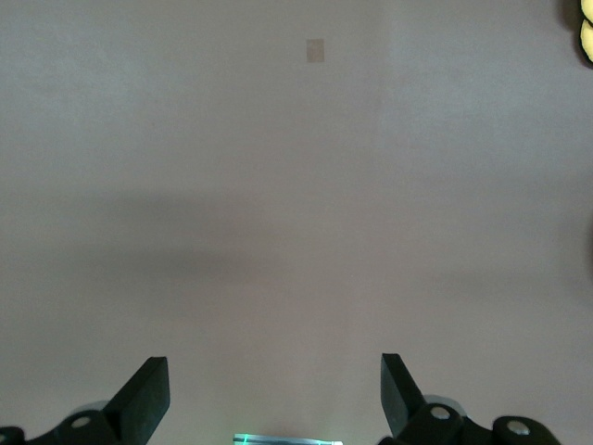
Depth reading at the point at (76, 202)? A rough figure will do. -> 543 millimetres.
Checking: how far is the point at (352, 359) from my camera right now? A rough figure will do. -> 595 millimetres.
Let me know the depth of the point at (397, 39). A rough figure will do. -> 481 millimetres.
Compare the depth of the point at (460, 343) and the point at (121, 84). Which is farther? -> The point at (460, 343).
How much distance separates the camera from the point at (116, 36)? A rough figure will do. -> 488 millimetres.
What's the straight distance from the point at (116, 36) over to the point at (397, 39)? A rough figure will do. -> 384 millimetres.
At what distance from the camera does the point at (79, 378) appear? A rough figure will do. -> 616 millimetres.
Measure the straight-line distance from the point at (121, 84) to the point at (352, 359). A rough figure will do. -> 548 millimetres.
